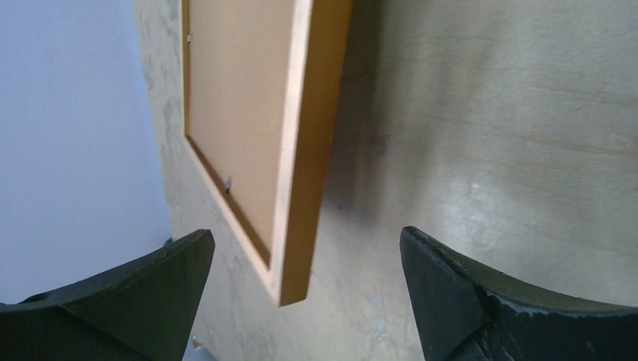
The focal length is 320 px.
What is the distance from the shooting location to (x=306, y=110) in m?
0.15

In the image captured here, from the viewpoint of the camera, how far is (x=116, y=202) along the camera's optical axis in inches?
23.19

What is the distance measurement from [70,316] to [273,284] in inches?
4.91

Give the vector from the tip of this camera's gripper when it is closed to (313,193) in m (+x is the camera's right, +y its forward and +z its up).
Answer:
(0.002, 0.019, 0.020)

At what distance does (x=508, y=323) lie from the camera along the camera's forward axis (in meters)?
0.07

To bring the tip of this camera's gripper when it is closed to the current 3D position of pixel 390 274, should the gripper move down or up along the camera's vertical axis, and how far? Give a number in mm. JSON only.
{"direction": "down", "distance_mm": 42}

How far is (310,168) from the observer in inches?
6.31

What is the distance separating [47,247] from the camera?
0.52 metres

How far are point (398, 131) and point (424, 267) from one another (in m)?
0.12

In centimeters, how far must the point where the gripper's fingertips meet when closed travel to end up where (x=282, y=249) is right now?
2.7

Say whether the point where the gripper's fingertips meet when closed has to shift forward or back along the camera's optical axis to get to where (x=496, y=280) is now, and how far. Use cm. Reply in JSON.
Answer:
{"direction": "back", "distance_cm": 6.1}

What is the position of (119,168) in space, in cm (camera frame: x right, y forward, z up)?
(-37.7, 59.0, 2.7)

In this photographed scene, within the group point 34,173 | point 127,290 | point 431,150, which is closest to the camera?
point 127,290

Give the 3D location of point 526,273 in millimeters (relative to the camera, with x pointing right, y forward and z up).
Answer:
(109, 172, -48)

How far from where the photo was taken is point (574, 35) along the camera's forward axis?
0.14m

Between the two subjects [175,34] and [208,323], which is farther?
[208,323]

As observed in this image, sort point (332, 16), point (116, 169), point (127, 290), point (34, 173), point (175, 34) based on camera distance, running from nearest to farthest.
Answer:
point (127, 290) < point (332, 16) < point (175, 34) < point (34, 173) < point (116, 169)

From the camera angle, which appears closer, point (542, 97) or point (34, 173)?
point (542, 97)

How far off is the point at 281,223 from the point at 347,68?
13.3 cm

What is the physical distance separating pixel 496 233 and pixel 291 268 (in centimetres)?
11.6

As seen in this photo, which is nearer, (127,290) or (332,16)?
(127,290)

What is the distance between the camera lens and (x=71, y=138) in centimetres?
54.2

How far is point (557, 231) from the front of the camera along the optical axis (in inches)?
6.28

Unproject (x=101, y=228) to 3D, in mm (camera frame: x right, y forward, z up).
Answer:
(-399, 573, -80)

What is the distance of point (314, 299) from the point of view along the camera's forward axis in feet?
1.02

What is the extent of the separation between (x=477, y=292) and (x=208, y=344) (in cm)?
57.0

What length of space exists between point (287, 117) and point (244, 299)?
334 mm
